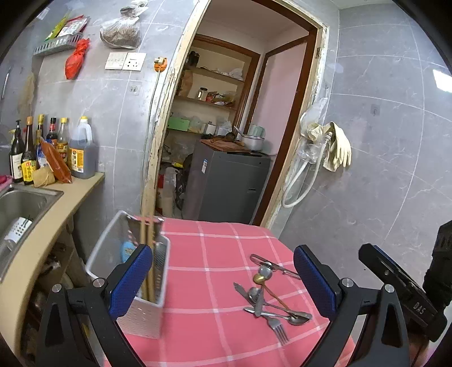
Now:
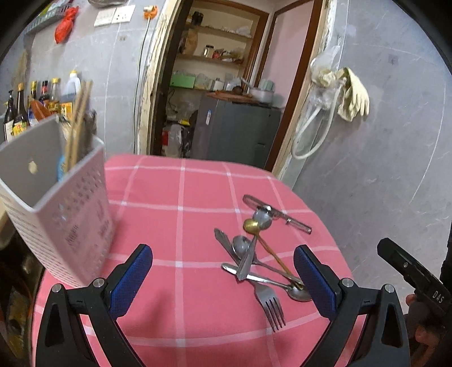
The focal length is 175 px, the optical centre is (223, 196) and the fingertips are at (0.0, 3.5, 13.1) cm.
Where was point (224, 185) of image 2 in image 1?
[235, 247]
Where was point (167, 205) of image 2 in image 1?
[196, 267]
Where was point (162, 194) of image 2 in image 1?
[191, 258]
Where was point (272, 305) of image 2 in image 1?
[279, 330]
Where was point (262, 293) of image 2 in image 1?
[272, 322]
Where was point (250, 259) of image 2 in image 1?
[261, 302]
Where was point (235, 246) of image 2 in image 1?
[250, 294]
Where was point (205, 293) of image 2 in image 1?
[236, 327]
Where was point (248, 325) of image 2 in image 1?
[266, 343]
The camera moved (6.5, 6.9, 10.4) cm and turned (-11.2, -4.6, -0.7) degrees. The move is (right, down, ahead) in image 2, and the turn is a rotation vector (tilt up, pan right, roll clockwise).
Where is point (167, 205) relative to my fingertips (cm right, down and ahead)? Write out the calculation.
Match in image 1: (196, 267)
Lens distortion: small
Corrected for the turn = (196, 267) rotated by (11.2, 4.6, 0.7) degrees = (211, 229)
Shift in x = 211 - 167 = 44 px
Pixels from centre = 211 - 223 = -12 px
Depth = (focal length * move right - pixels from centre * move ahead) / shift = (175 * 6.5 - (-12) * 10.4) / 44 = (1137.5 - (-124.8)) / 44 = 1262.3 / 44 = 28.7 cm
Right of the camera: about -9.5 cm
Down from the camera: about 1.4 cm
Offset = (right, down, depth) - fingertips = (-9.5, 1.4, 28.7) - (0.0, 3.5, 13.1) = (-9.5, -2.1, 15.6) cm
Between the fingers? no
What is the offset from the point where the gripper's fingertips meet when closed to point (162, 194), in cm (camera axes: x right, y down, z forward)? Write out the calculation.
Match in image 1: (191, 258)
Lens distortion: small
Corrected for the turn = (191, 258) rotated by (11.2, 4.6, 0.7) degrees = (206, 221)
Shift in x = 206 - 162 = 44 px
Pixels from centre = 206 - 223 = -17 px
Depth = (focal length * move right - pixels from centre * move ahead) / shift = (175 * 6.5 - (-17) * 10.4) / 44 = (1137.5 - (-176.8)) / 44 = 1314.3 / 44 = 29.9 cm
Right of the camera: about -10.8 cm
Down from the camera: about -0.4 cm
Offset = (right, down, depth) - fingertips = (-10.8, -0.4, 29.9) - (0.0, 3.5, 13.1) = (-10.8, -3.9, 16.8) cm
Between the fingers? no
